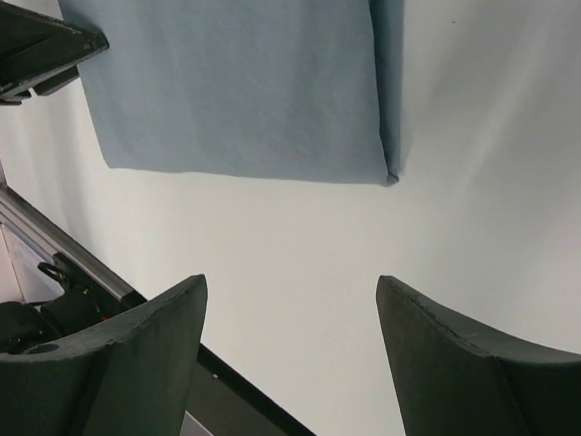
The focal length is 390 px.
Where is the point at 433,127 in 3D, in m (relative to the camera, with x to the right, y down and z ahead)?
(0.079, -0.049, 0.215)

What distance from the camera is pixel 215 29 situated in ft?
0.807

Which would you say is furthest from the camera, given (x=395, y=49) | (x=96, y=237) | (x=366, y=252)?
(x=96, y=237)

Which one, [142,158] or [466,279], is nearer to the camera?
[466,279]

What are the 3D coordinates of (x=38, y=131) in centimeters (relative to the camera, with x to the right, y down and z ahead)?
(-31.9, -10.9, 48.8)

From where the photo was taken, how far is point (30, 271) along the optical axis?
27.98 inches

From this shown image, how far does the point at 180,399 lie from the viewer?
0.383 ft

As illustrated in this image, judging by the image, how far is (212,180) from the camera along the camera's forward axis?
1.093 ft

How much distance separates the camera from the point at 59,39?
289mm

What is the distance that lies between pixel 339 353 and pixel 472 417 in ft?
0.870

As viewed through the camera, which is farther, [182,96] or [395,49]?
[182,96]

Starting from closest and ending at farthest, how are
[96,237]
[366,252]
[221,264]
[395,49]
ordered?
[395,49]
[366,252]
[221,264]
[96,237]

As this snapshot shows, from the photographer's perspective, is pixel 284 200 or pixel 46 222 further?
pixel 46 222

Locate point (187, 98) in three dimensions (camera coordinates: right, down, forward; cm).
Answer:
(-7.4, -8.4, 27.7)

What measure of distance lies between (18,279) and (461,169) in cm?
87.3

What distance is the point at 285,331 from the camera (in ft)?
1.168

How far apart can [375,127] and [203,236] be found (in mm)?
212

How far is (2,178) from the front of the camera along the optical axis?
0.683 m

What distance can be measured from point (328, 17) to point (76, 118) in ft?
1.090

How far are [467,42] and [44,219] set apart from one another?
628mm

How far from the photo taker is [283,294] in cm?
33.7

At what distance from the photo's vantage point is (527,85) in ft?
0.603

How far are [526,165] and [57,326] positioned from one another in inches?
21.82
